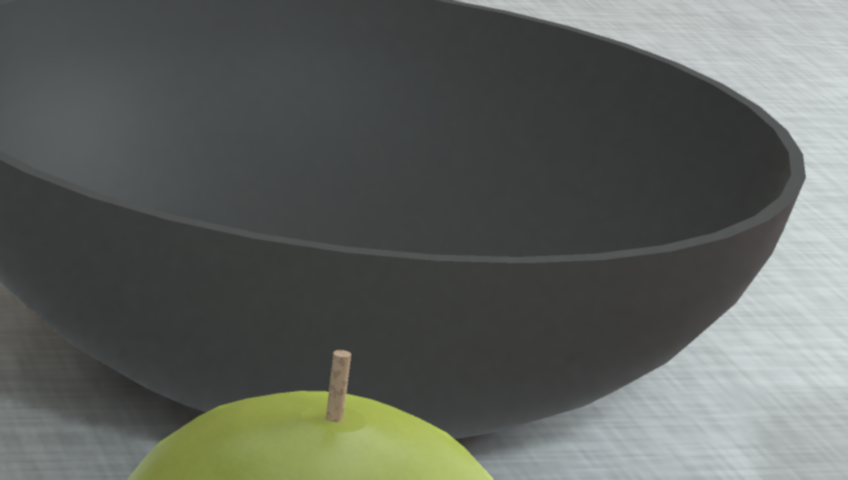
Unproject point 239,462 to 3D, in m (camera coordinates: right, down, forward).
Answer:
(-0.026, 0.031, 0.376)

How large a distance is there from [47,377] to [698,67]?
0.34m

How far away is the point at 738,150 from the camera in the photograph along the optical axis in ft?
1.90

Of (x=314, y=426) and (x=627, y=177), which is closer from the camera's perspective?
(x=314, y=426)

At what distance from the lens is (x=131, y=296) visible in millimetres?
482

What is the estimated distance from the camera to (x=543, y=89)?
0.62 m

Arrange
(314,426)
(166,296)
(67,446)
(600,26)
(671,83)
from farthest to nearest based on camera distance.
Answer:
(600,26), (671,83), (67,446), (166,296), (314,426)

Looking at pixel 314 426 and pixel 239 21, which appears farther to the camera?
pixel 239 21

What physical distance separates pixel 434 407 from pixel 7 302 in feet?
0.41

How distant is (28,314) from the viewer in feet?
1.88

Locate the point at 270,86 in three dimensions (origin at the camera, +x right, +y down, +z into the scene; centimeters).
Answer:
(-3.6, -3.6, 63.0)

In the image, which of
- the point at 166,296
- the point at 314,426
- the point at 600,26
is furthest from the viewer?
the point at 600,26

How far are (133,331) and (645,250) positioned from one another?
9.4 cm

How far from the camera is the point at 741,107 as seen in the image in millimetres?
583

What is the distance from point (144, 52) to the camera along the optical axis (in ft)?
2.02

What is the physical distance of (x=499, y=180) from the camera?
622mm

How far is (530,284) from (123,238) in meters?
0.07

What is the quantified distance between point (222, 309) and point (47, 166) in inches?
4.94

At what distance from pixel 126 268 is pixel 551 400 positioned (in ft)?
0.28

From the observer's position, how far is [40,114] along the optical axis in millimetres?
592

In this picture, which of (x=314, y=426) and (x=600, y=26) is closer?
(x=314, y=426)

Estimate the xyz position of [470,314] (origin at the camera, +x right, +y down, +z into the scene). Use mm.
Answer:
(8, 13, 473)

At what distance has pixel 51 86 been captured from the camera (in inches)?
23.49
